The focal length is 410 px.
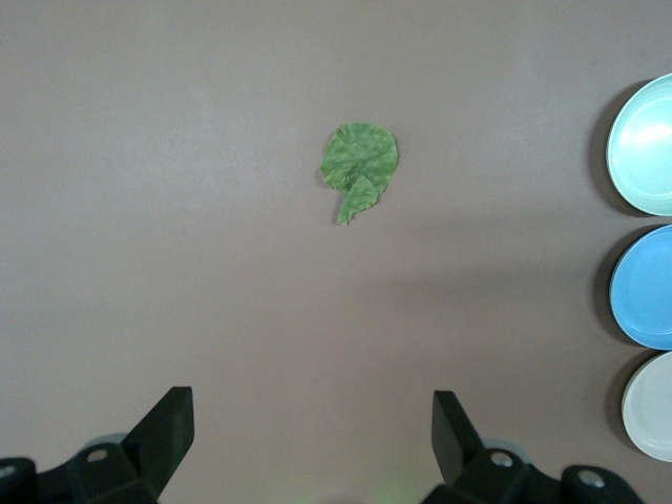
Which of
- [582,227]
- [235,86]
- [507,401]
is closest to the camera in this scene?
[235,86]

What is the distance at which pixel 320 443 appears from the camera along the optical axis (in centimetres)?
66.8

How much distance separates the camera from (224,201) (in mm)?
605

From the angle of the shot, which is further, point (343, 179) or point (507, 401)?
point (507, 401)

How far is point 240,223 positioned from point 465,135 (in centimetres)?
35.6

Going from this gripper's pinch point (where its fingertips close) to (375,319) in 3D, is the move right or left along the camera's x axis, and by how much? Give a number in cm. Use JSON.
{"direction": "right", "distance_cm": 6.7}

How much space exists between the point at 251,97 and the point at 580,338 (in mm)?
628

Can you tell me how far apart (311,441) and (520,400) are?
1.145 feet

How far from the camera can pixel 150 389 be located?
0.651m

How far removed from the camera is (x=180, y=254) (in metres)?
0.617

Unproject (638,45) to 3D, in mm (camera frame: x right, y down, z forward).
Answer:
(426, -300, 575)

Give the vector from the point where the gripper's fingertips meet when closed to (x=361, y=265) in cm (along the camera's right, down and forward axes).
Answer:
(4.5, -4.9, 45.9)

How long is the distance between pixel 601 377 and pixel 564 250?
22.5 centimetres

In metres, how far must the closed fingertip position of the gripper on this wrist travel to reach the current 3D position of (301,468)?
0.593

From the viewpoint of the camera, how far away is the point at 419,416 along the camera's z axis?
661mm

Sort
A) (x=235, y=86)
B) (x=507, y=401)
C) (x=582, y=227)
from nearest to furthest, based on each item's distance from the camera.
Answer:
(x=235, y=86) < (x=582, y=227) < (x=507, y=401)

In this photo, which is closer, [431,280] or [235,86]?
[235,86]

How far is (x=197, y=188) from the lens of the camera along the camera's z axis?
601mm

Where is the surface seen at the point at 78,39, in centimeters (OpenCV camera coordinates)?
(-36.5, -30.4, 56.4)

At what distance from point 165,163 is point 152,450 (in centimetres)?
55.1

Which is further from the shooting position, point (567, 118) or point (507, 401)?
point (507, 401)

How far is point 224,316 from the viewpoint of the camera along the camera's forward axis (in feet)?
2.078

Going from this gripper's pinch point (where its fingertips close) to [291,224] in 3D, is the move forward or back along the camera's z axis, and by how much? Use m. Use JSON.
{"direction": "forward", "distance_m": 0.447}

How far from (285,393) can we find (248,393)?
59 mm

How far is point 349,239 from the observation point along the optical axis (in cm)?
61.7

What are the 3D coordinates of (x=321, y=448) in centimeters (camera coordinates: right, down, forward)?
(-2.9, 31.8, 67.0)

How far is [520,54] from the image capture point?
1.886ft
